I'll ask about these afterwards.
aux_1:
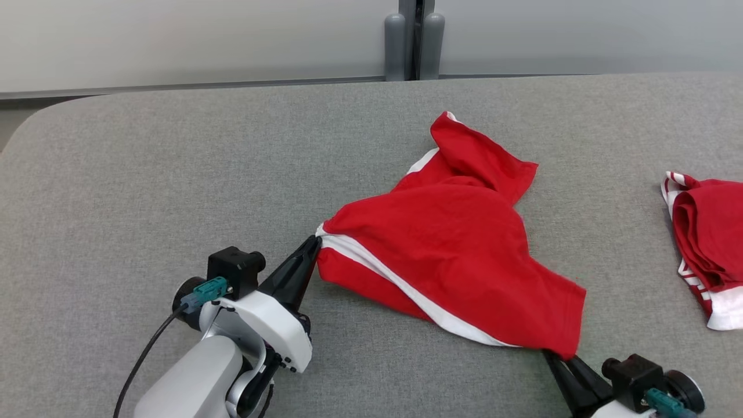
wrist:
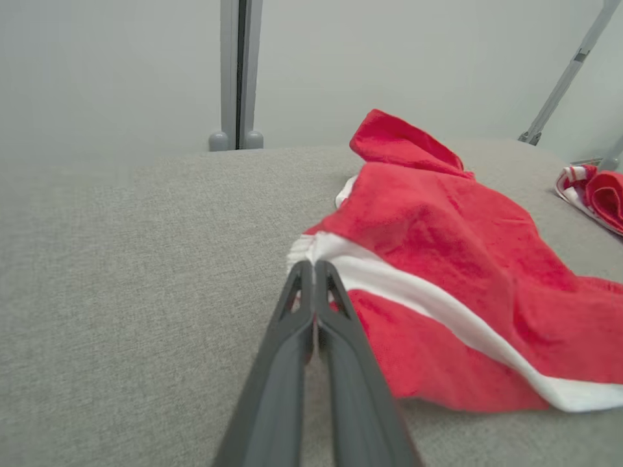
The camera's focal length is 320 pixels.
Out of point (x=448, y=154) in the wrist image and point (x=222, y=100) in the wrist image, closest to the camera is point (x=448, y=154) in the wrist image.
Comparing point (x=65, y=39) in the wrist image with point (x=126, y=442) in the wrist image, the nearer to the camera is point (x=126, y=442) in the wrist image.
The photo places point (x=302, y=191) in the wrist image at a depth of 29.1 centimetres.
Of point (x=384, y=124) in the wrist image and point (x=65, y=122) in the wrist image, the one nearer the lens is point (x=384, y=124) in the wrist image.
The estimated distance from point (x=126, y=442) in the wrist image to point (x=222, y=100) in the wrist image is 59.9 centimetres.
